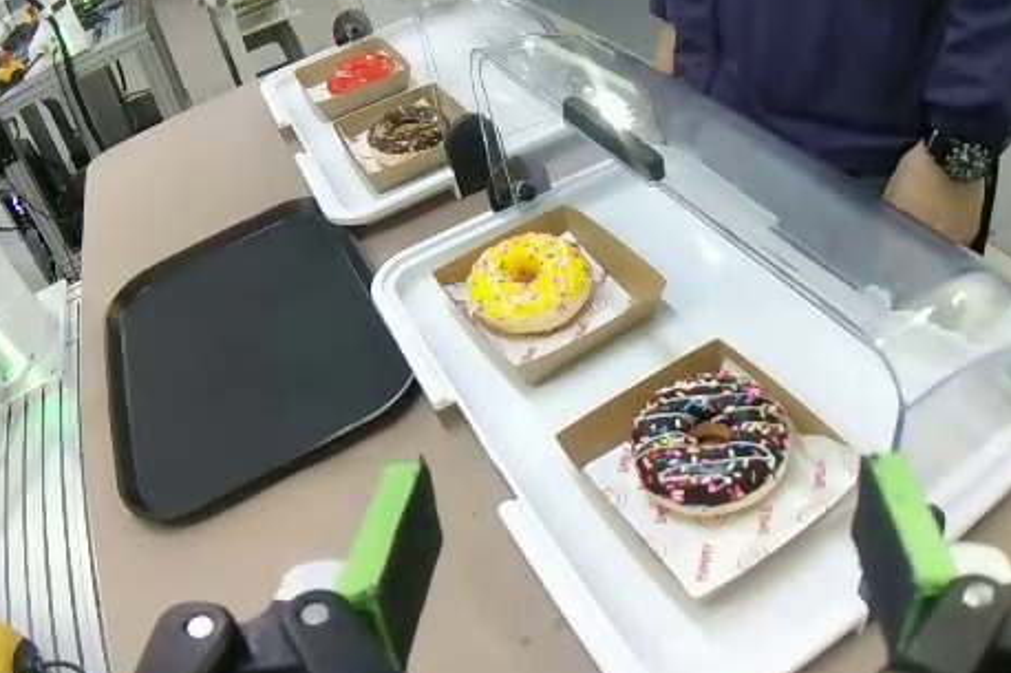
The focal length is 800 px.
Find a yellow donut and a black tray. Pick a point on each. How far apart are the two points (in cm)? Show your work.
Yellow donut: pixel (533, 279), depth ≈ 60.3 cm
Black tray: pixel (252, 354), depth ≈ 61.7 cm
Gap in the image plane ≈ 25.1 cm
Depth gap = 61.7 - 60.3 = 1.4 cm
Total distance = sqrt(gap in the image plane^2 + depth gap^2) = sqrt(25.1^2 + 1.4^2) = 25.1 cm
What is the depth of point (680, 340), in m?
0.56
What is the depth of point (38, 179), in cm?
210.0
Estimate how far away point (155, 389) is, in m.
0.60
